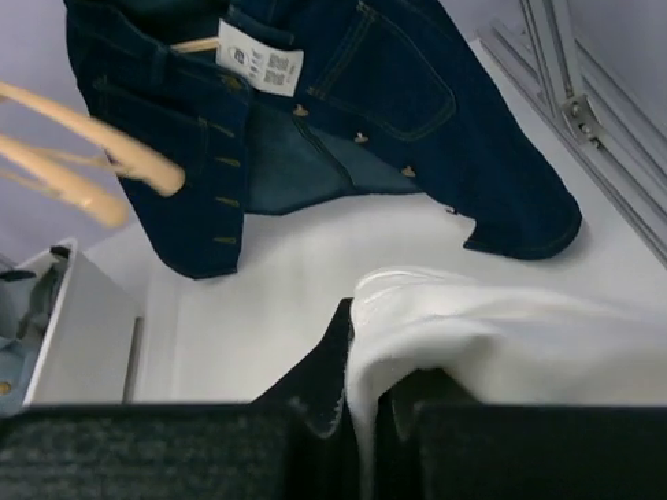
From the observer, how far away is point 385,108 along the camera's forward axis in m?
0.553

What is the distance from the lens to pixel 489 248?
0.625 metres

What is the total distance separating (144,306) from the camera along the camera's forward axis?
94.6cm

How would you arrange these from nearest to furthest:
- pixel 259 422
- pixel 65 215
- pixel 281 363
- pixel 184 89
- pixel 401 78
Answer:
pixel 259 422 < pixel 401 78 < pixel 184 89 < pixel 281 363 < pixel 65 215

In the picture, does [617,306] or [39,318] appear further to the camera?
[39,318]

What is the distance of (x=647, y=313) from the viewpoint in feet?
1.628

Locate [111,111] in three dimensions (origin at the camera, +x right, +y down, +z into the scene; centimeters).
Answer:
(-26.1, -16.4, 65.1)

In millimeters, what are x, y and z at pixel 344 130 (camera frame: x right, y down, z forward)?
(13, -135, 606)

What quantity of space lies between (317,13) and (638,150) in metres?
0.401

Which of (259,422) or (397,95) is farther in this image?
(397,95)

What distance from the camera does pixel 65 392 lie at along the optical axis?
28.09 inches

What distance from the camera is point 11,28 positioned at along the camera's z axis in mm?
832

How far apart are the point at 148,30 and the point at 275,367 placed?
42.2cm

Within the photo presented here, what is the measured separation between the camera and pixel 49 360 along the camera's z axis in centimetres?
69.9

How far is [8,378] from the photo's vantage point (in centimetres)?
70.9

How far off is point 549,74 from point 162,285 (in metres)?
0.705

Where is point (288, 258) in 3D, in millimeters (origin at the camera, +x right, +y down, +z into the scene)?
(-67, 12, 823)

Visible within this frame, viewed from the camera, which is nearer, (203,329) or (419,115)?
(419,115)

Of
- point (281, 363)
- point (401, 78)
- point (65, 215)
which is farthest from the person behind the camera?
point (65, 215)

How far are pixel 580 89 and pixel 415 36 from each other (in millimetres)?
262

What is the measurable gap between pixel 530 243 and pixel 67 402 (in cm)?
60.5

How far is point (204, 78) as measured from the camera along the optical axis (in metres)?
0.572

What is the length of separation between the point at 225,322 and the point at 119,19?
434 millimetres
